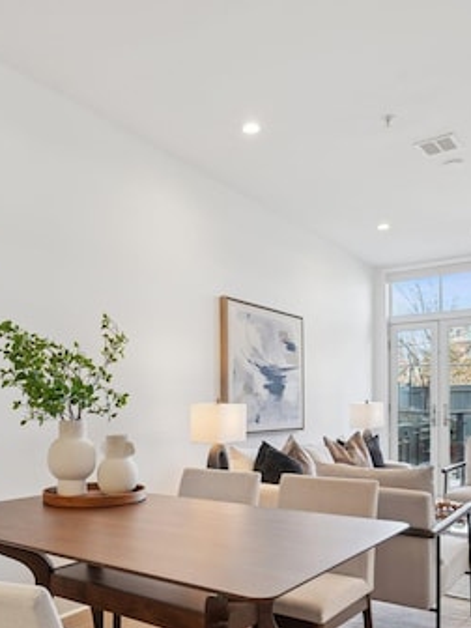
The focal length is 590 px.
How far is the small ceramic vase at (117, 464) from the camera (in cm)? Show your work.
Edges: (116, 434), (116, 494)
Physical span ≈ 24.0 cm
Span in the image = 494 − 434 = 60 px
Distance from the camera = focal length × physical span ÷ span in the image = 590 × 24.0 ÷ 60 = 236.0 cm
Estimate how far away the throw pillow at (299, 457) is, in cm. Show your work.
Edges: (286, 439), (316, 474)
Physical span ≈ 35.1 cm
Span in the image = √((316 − 286)² + (474 − 439)²) = 46 px
Distance from the camera = focal length × physical span ÷ span in the image = 590 × 35.1 ÷ 46 = 450.2 cm
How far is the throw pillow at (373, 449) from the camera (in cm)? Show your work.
Edges: (369, 430), (377, 467)
Physical span ≈ 37.0 cm
Span in the image = √((377 − 369)² + (467 − 430)²) = 38 px
Distance from the camera = focal length × physical span ÷ span in the image = 590 × 37.0 ÷ 38 = 574.5 cm
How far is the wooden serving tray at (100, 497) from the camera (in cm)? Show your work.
Edges: (41, 497), (146, 494)
Physical span ≈ 40.6 cm
Span in the image = √((146 − 41)² + (497 − 494)²) = 105 px
Distance from the camera = focal length × physical span ÷ span in the image = 590 × 40.6 ÷ 105 = 228.1 cm
